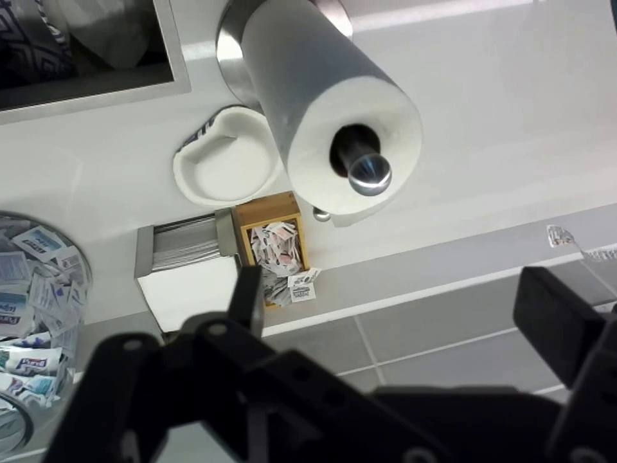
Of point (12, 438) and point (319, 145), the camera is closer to point (319, 145).
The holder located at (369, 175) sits thirty-three centimetres from the camera.
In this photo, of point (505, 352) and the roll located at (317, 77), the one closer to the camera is the roll located at (317, 77).
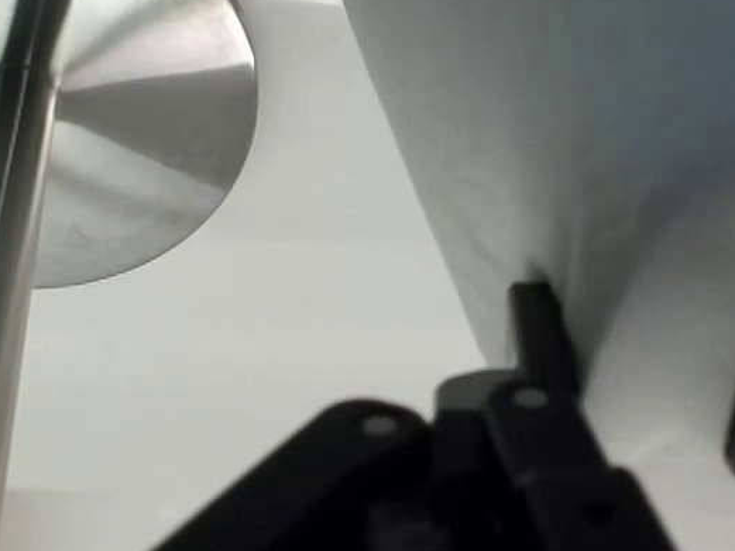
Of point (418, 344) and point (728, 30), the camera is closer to point (728, 30).
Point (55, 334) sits forty-six centimetres from the camera.
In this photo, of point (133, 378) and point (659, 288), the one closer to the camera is point (659, 288).
